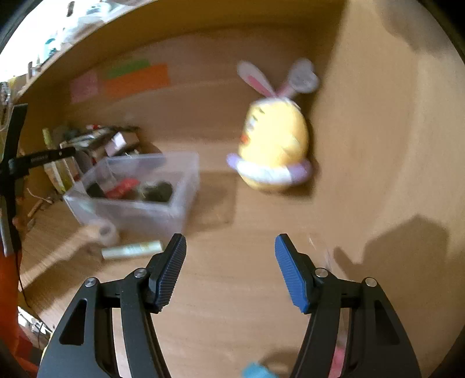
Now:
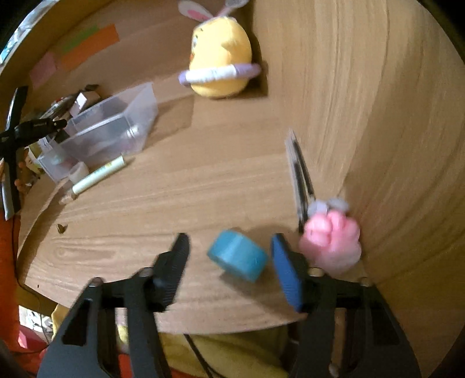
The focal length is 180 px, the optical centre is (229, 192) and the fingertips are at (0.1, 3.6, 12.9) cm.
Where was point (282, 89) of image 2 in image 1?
[330, 201]
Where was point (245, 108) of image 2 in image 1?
[289, 212]
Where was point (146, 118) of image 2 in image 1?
[187, 198]
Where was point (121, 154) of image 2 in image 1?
[159, 237]
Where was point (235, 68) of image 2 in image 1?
[289, 172]
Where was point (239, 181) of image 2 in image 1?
[272, 309]
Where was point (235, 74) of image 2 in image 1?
[288, 181]
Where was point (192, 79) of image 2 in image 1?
[243, 172]
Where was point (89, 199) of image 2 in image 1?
[120, 271]
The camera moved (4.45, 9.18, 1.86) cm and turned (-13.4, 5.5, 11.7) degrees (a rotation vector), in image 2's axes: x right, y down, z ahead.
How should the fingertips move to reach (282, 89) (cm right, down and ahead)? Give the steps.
In image 1: (330, 201)
Lens distortion: too large to triangulate
Estimated depth ≈ 22.8 cm
Right of the camera ≈ 7.9 cm
Down from the camera ≈ -15.3 cm
Offset = (right, down, depth) − fingertips = (7.9, -15.3, 22.8) − (0.1, 3.6, 12.9) = (7.8, -18.9, 9.9) cm
Between the fingers? no
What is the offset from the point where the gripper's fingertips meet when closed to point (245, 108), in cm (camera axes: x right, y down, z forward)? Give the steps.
In image 1: (289, 212)
Lens distortion: too large to triangulate
Estimated depth ≈ 29.3 cm
Right of the camera ≈ 2.9 cm
Down from the camera ≈ -15.0 cm
Offset = (right, down, depth) − fingertips = (2.9, -15.0, 29.3) − (0.1, 3.6, 12.9) = (2.8, -18.6, 16.4) cm
Between the fingers? no
